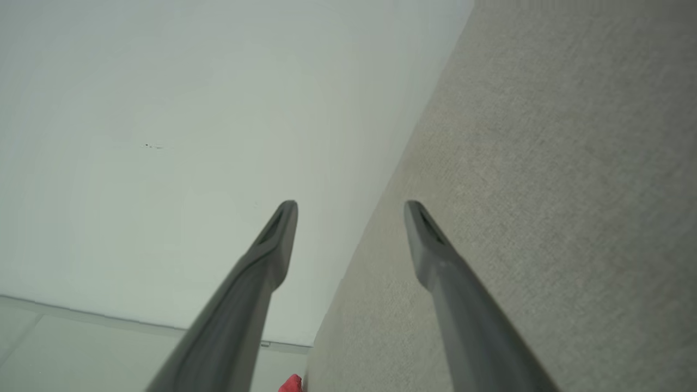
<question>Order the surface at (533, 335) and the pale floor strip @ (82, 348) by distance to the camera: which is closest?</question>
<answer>I'd say the surface at (533, 335).</answer>
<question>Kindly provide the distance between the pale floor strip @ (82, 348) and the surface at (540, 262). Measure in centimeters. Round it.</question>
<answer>roughly 138 centimeters</answer>
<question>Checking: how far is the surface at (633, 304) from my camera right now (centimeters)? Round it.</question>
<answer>Estimated at 11 centimeters.</answer>
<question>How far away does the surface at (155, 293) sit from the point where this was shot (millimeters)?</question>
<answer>The camera is 905 millimeters from the surface at (155, 293).</answer>
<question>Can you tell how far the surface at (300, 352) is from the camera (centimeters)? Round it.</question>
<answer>The depth is 108 centimeters.</answer>
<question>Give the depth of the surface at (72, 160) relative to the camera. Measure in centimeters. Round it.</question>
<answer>Close to 64 centimeters.</answer>
